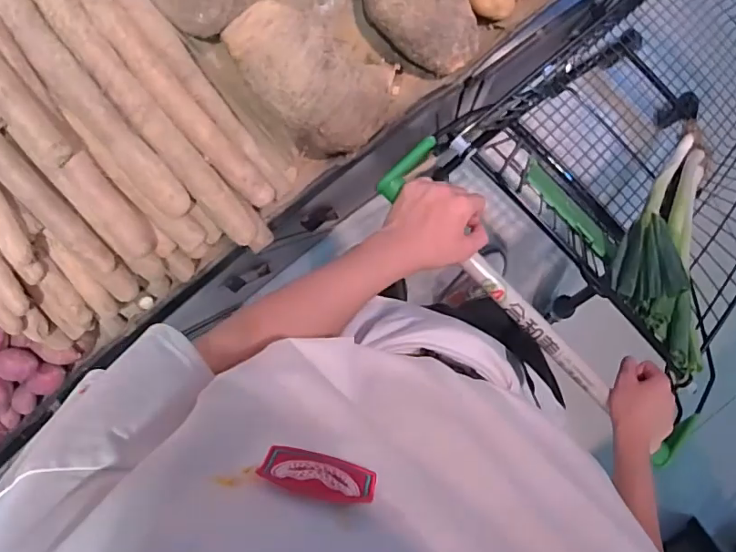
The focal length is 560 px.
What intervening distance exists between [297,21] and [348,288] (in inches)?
11.29

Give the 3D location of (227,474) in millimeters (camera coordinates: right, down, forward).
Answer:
(-66, 93, 245)

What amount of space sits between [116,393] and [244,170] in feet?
1.207

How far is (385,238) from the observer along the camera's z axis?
58.2 cm

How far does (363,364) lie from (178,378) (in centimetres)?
14.2

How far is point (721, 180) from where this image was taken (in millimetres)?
985

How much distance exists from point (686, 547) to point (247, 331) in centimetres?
208.9

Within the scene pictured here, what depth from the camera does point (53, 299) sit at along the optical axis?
60.3cm

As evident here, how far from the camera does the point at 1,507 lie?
188 millimetres

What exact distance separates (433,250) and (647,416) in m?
0.341

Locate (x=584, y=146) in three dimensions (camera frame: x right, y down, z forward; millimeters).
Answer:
(468, -277, 1126)

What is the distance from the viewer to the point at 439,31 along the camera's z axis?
0.582 metres

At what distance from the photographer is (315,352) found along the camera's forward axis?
41.8 cm

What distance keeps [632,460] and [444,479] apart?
0.393 meters

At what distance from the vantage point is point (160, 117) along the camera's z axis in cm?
53.7

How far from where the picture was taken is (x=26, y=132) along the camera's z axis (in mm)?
447

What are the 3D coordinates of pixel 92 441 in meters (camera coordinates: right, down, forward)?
(-0.135, 0.082, 0.243)

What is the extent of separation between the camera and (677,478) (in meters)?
1.599
